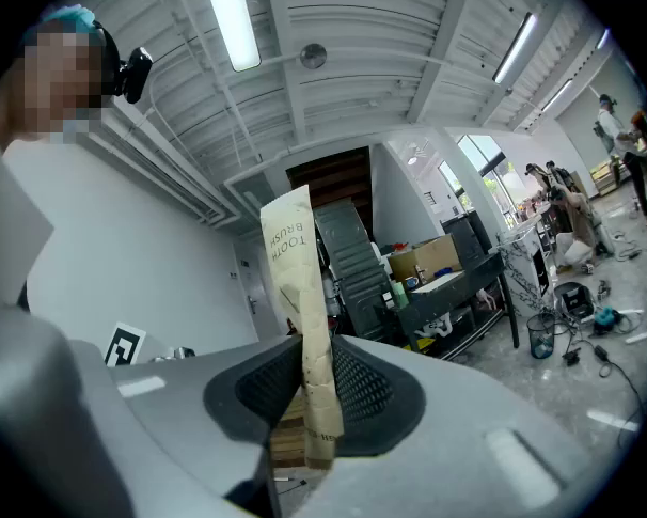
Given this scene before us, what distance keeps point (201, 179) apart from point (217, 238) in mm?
1080

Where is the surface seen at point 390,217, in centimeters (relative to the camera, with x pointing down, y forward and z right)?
(-67.9, 248.5, 109.4)

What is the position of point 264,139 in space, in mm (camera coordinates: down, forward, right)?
(-1368, 1517, -671)

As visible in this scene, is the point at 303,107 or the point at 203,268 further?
the point at 203,268

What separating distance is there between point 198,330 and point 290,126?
2362 millimetres

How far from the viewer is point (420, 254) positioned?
135.8 centimetres

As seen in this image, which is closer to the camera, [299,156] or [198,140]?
[198,140]

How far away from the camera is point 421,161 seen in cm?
290.4

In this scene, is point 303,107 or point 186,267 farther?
point 186,267

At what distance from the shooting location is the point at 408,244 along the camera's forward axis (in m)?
1.619

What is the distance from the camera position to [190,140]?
109.8 cm

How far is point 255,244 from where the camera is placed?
3665 millimetres

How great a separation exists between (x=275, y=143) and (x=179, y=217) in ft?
4.719

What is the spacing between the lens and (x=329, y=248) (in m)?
1.651

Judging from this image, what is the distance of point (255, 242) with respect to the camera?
11.959 feet

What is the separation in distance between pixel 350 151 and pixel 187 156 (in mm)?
2110

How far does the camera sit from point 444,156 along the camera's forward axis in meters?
1.782
